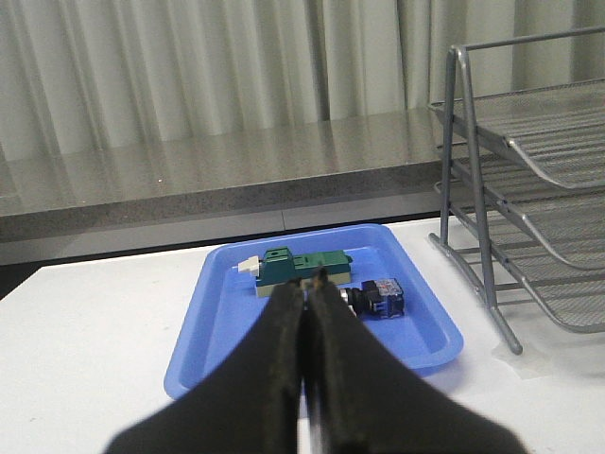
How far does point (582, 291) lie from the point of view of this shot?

about 48.1 cm

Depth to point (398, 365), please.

about 7.4 cm

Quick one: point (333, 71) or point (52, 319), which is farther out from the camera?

point (333, 71)

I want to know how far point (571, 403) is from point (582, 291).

about 16.3 cm

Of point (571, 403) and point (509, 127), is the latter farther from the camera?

yes

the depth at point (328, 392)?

about 7.0 cm

